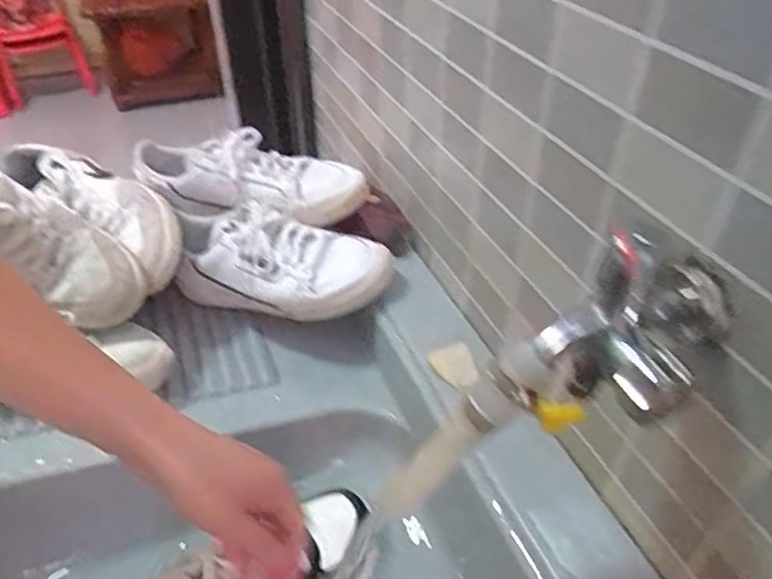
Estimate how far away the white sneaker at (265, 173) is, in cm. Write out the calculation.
Edge pixels: (132, 163), (369, 185)
Real span across the line of sight ≈ 27.8 cm
Span in pixels = sqrt((369 - 132)^2 + (185 - 163)^2) = 238 px
Focal length ≈ 610 px
Depth = focal length * real span / span in pixels = 610 * 27.8 / 238 = 71.3 cm
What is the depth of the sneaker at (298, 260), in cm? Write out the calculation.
Edge pixels: (184, 240), (393, 274)
Real span across the line of sight ≈ 22.5 cm
Span in pixels = sqrt((393 - 184)^2 + (274 - 240)^2) = 212 px
Depth = focal length * real span / span in pixels = 610 * 22.5 / 212 = 64.7 cm
